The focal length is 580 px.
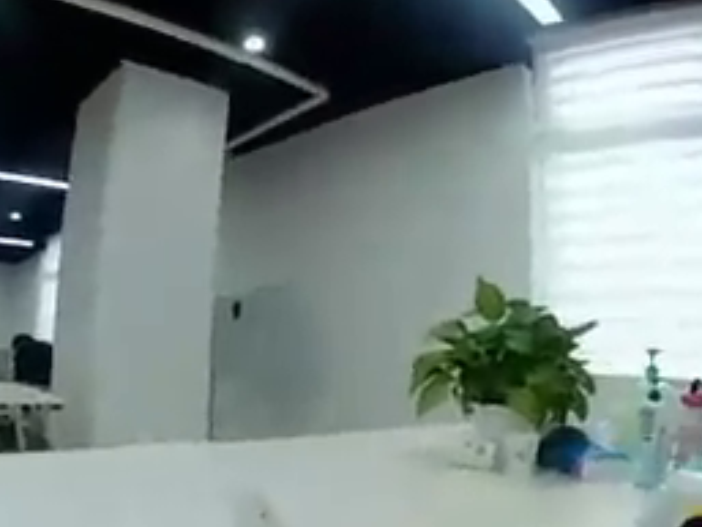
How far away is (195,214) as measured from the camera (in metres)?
3.10

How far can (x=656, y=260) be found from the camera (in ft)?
7.64

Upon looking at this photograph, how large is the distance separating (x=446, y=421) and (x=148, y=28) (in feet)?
8.39

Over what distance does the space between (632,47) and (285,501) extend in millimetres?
2746

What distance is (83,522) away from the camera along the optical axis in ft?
1.84

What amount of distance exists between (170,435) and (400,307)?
141.4cm

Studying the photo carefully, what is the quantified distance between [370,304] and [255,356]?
1006 millimetres

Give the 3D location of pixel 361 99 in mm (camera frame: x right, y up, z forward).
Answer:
(76, 1052, 3600)

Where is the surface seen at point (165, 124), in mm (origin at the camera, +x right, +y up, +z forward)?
(-1004, 795, 3024)

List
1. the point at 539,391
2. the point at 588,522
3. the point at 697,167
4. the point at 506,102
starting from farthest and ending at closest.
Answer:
the point at 506,102 > the point at 697,167 > the point at 539,391 > the point at 588,522

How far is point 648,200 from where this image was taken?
2.40 m

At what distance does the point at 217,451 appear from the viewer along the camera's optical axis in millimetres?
1112

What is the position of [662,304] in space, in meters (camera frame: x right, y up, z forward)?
(1.366, -0.131, 2.276)

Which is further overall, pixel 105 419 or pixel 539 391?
pixel 105 419

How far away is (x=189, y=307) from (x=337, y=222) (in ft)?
3.48

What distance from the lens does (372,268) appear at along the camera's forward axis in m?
3.31

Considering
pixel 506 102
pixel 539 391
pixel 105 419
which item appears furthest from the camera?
pixel 506 102

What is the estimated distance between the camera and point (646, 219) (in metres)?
2.40

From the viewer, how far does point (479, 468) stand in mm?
1046

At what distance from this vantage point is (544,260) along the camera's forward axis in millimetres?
2702

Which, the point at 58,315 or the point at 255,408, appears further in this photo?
the point at 255,408

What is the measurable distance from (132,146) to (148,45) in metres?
0.75

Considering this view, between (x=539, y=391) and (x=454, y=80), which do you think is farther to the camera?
(x=454, y=80)
